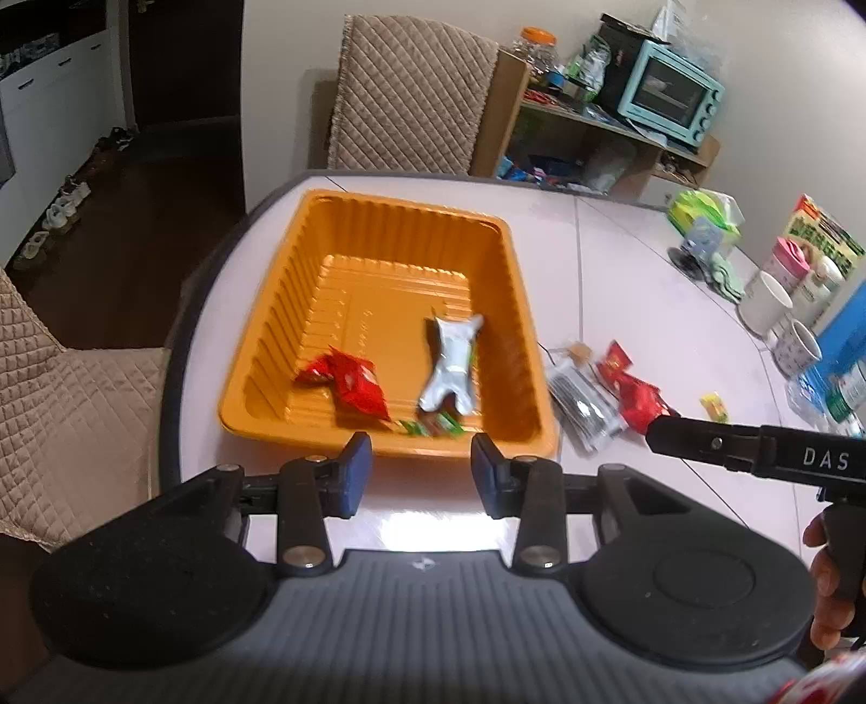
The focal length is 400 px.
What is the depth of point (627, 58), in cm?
93.1
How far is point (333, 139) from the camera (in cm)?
103.4
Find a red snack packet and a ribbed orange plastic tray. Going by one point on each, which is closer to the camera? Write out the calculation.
Red snack packet: pixel (359, 389), depth ≈ 28.5 cm
Ribbed orange plastic tray: pixel (362, 272), depth ≈ 41.9 cm
Comparison: 28.5 < 41.9
Closer: red snack packet
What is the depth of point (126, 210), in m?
1.552
